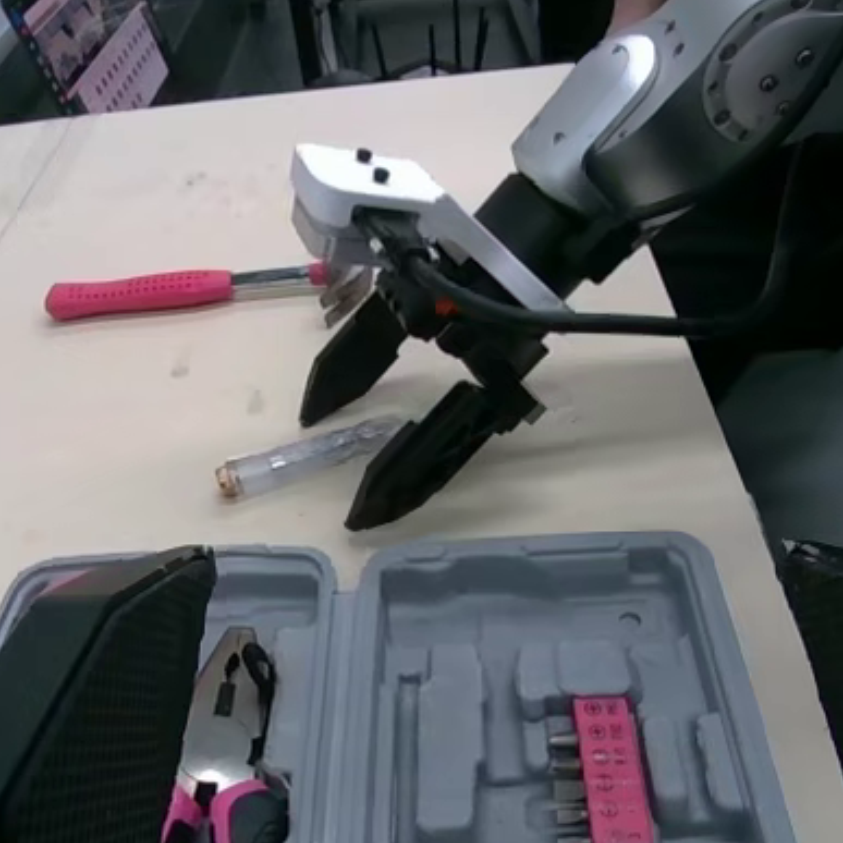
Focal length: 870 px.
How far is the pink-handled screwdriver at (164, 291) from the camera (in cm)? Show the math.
Physical span ≈ 15.2 cm
Edges: (44, 304), (328, 275)
Span in the image = sqrt((328 - 44)^2 + (304 - 275)^2) = 285 px
Distance from the camera = focal length * physical span / span in the image = 870 * 15.2 / 285 = 46.4 cm
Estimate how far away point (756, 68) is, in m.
0.249
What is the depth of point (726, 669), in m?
0.253
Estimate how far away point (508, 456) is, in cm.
34.5
